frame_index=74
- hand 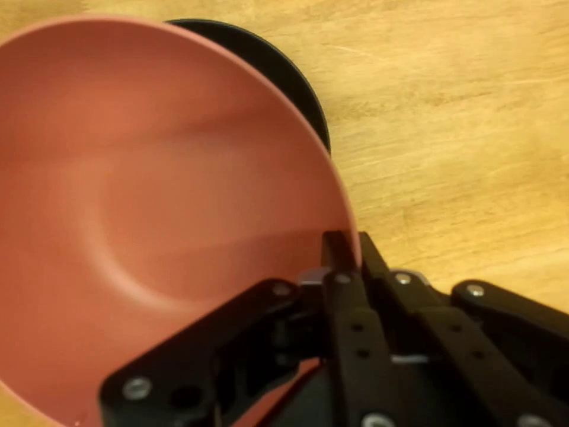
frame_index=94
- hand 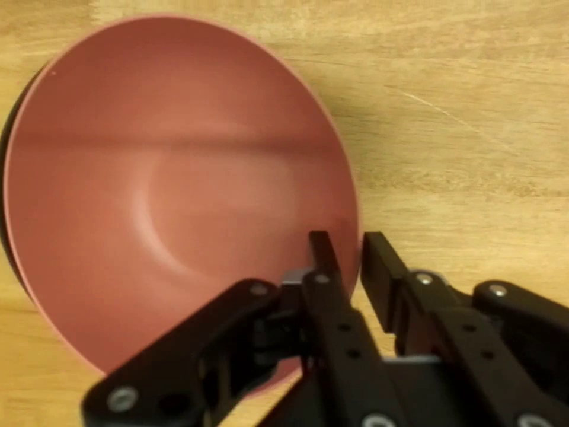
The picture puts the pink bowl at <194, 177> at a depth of 24.9 cm.
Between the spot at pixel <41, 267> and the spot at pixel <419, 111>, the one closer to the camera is the spot at pixel <41, 267>.
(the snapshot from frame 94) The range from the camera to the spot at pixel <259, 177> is 24.1 cm.
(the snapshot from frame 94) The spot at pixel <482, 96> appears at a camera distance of 25.4 cm.
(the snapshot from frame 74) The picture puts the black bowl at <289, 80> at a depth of 26.9 cm.
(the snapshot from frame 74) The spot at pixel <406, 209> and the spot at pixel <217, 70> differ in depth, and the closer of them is the spot at pixel <217, 70>.
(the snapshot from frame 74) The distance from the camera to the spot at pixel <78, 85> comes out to 18.8 cm.
